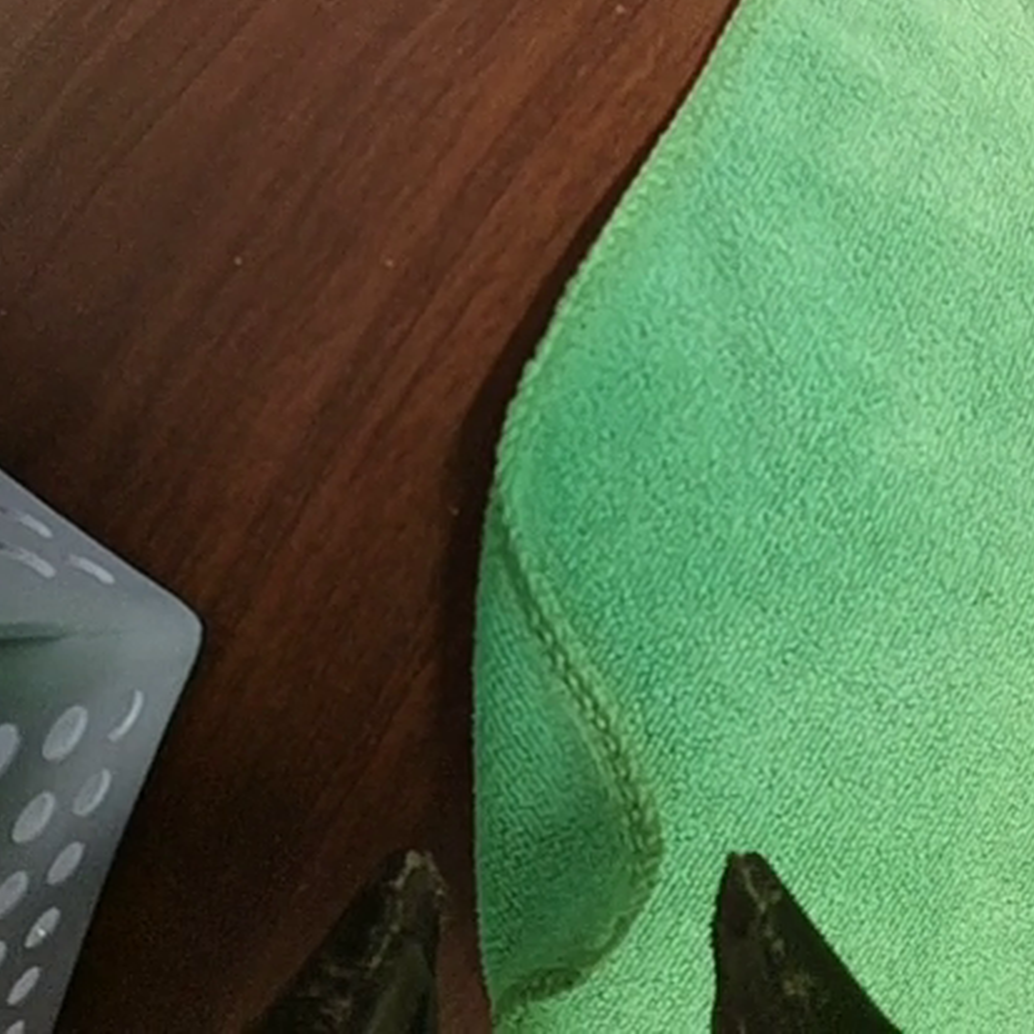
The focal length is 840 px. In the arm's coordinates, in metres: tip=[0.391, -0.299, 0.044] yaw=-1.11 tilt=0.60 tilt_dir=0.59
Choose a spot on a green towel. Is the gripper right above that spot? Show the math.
Green towel: pixel (910, 573)
Where the gripper would land: (589, 831)
Error right in the picture ≈ 0.051 m
Error up in the picture ≈ 0.040 m
Picture right, in the arm's axes = (cos(yaw), sin(yaw)) = (cos(-1.11), sin(-1.11)) = (0.445, -0.896)
Picture up, in the arm's axes = (-sin(yaw), cos(yaw)) = (0.896, 0.445)
Move = error right * picture right + error up * picture up = 0.051 * (0.445, -0.896) + 0.040 * (0.896, 0.445) = (0.059, -0.028) m
New position = tip + move = (0.391, -0.299) + (0.059, -0.028) = (0.450, -0.327) m
Distance to move = sqrt(0.059^2 + (-0.028)^2) = 0.065 m
Lined up (within 0.02 m)? 0.065 >= 0.02, so no
